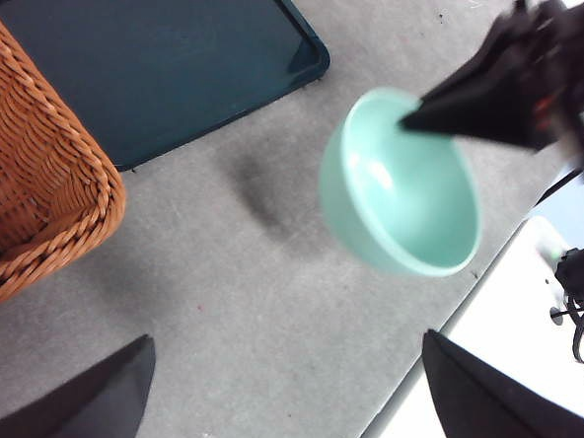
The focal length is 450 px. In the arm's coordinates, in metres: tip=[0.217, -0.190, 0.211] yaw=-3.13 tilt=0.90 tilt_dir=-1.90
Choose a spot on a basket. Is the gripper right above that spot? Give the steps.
Basket: at (47, 196)
Spot straight below the gripper: (174, 416)
Gap right in the picture ≈ -0.096 m
Gap up in the picture ≈ 0.118 m
Picture right, in the arm's axes = (cos(yaw), sin(yaw)) = (cos(-3.13), sin(-3.13)) = (-1.000, -0.012)
Picture up, in the arm's axes = (-sin(yaw), cos(yaw)) = (0.012, -1.000)
Move = gap right · picture right + gap up · picture up = -0.096 · (-1.000, -0.012) + 0.118 · (0.012, -1.000) = (0.097, -0.117) m
Goal = tip + move = (0.217, -0.190) + (0.097, -0.117) = (0.314, -0.307) m
Length of the move = √(0.097² + (-0.117)²) = 0.152 m
Lined up (within 0.02 m)? 0.152 ≥ 0.02, so no
